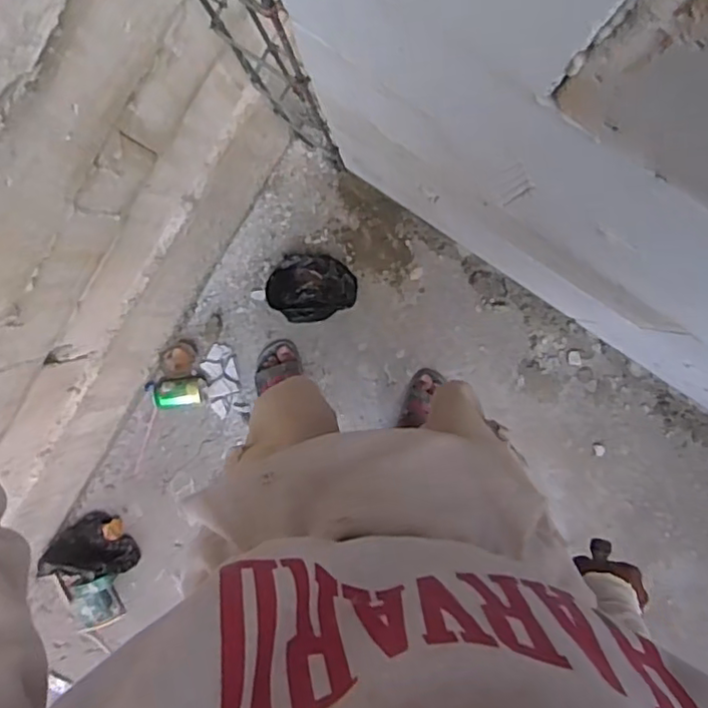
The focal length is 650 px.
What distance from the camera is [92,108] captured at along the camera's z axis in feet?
2.463

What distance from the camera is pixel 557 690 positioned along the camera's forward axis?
269 mm

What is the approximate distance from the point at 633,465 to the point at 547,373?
31.4cm

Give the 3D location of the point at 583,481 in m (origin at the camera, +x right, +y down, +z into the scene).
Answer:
(0.554, 0.309, 1.569)

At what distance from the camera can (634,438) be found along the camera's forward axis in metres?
1.554

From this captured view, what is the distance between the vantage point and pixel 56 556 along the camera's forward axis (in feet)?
5.046

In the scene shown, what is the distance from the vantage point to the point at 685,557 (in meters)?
1.586

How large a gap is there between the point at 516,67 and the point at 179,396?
1237 mm

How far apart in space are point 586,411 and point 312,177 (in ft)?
2.789

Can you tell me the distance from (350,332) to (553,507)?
0.652m

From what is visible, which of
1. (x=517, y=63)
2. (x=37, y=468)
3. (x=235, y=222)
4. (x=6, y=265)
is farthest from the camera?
(x=235, y=222)

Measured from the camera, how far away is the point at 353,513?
1.705ft

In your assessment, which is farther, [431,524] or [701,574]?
[701,574]

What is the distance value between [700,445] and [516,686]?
1.498m

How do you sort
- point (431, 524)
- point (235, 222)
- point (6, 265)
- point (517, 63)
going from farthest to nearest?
point (235, 222)
point (6, 265)
point (431, 524)
point (517, 63)

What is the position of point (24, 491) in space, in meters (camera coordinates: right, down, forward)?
(-0.650, 0.272, 1.280)

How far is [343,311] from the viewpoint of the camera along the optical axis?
1.523 m

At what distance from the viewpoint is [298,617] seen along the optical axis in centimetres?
32.2

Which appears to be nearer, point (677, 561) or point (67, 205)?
point (67, 205)

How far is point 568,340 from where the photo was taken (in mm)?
1511

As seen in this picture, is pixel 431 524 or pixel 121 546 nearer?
pixel 431 524

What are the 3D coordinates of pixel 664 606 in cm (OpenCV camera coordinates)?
(76.3, 62.0, 159.7)

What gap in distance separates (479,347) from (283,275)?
490 millimetres
